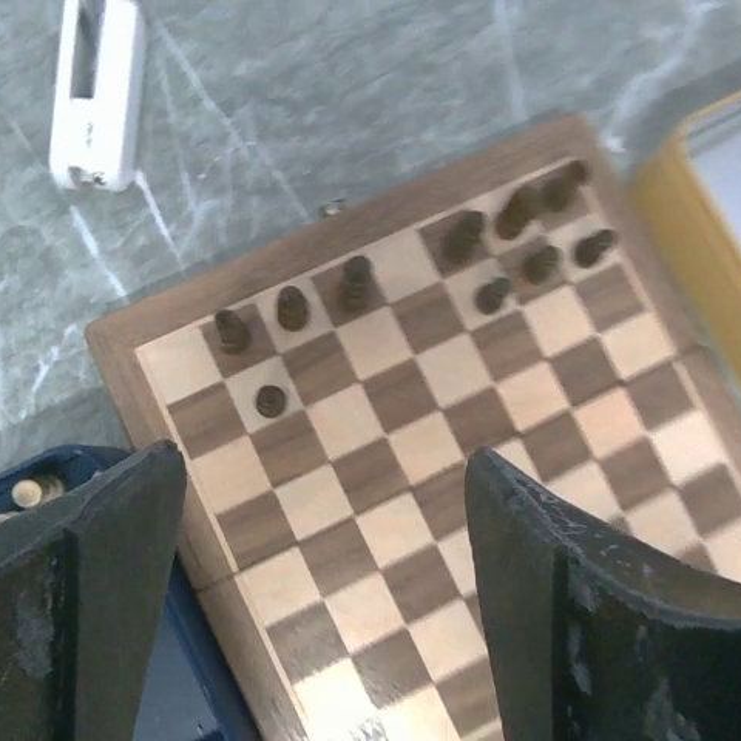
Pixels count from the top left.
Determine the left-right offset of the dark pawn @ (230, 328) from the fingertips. left 5 centimeters
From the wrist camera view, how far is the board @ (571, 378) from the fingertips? roughly 23 centimeters
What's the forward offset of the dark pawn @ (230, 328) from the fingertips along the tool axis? roughly 13 centimeters
